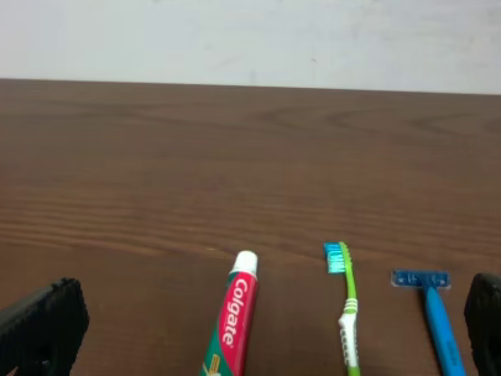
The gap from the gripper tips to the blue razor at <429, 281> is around 236 mm.
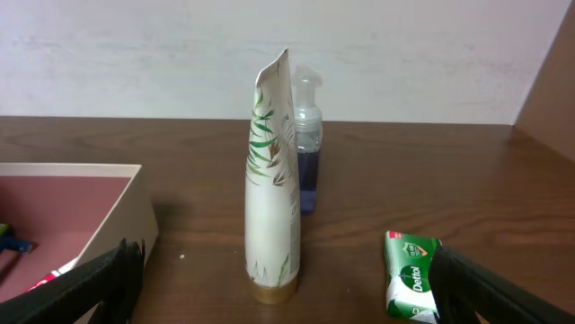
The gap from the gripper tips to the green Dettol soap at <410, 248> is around 238 mm.
